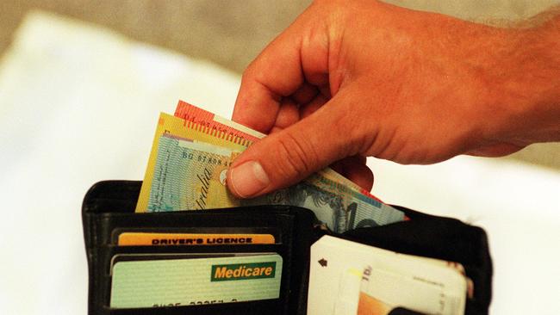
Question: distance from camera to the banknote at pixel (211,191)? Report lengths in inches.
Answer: The depth is 15.6 in.

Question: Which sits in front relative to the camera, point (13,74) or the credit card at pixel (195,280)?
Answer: The credit card at pixel (195,280) is nearer the lens.

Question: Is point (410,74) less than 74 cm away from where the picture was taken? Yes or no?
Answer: Yes.

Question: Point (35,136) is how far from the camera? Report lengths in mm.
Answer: Around 514 mm.

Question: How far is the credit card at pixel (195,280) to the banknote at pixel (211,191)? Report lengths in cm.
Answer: I'd say 5.3 cm.

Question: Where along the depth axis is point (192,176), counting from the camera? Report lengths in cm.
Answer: 39.4 cm.

